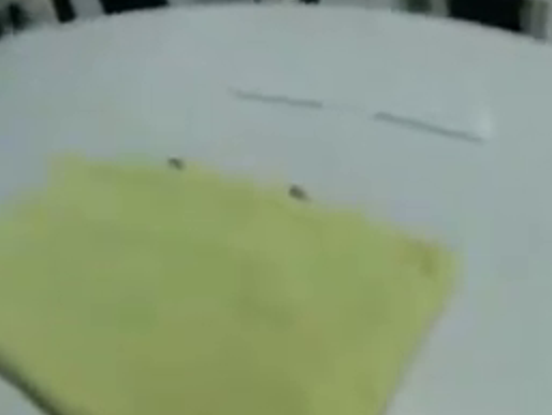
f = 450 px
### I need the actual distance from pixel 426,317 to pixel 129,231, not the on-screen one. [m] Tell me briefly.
That's roughly 0.215 metres.

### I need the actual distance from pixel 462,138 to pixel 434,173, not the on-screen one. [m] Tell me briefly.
That's roughly 0.085 metres.

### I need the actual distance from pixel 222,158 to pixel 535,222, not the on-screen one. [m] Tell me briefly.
That's roughly 0.273 metres.

